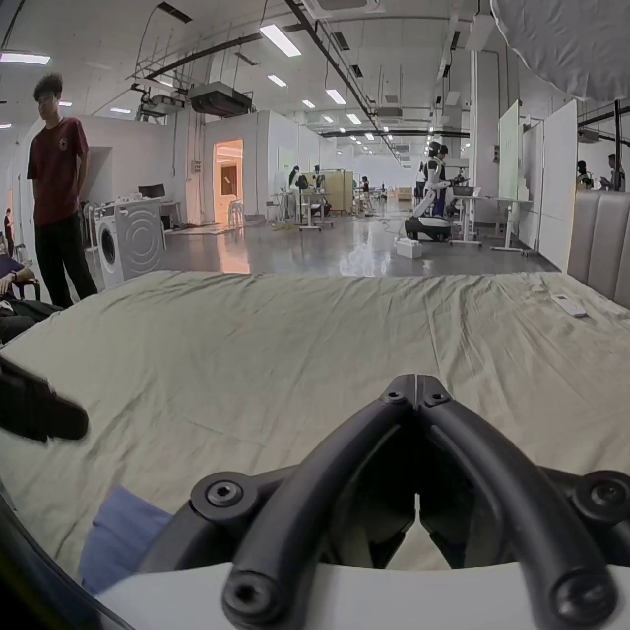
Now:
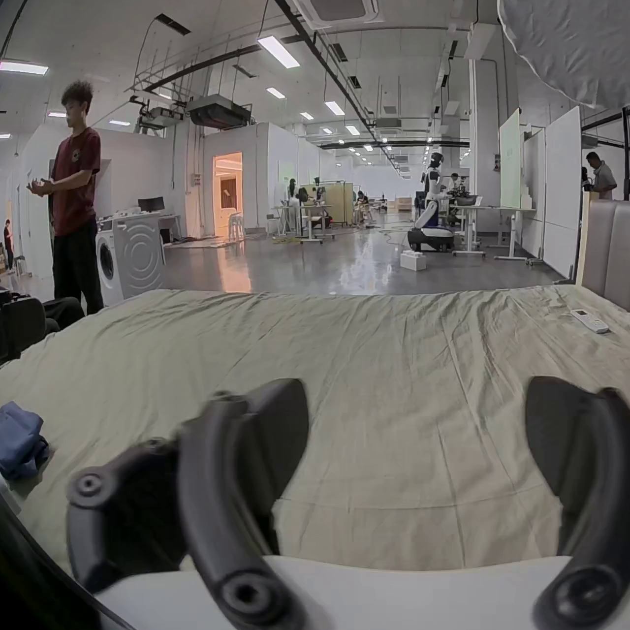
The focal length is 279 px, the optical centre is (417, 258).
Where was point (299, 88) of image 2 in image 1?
[300, 77]
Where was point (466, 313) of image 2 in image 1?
[449, 294]
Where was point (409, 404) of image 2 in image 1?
[385, 369]
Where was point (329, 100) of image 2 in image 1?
[330, 88]
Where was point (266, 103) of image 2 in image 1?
[267, 91]
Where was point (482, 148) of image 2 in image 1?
[482, 139]
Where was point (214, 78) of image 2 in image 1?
[216, 65]
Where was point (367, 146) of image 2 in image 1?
[368, 135]
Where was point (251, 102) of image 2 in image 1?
[252, 90]
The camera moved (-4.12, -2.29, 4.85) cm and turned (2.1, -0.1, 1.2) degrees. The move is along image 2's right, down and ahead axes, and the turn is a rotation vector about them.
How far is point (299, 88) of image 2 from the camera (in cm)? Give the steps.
In image 1: (300, 77)
Lens distortion: too large to triangulate
Depth by eye: about 629.9 cm
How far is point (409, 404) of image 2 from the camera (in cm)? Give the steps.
In image 1: (385, 369)
Lens distortion: too large to triangulate
Depth by eye: about 43.7 cm
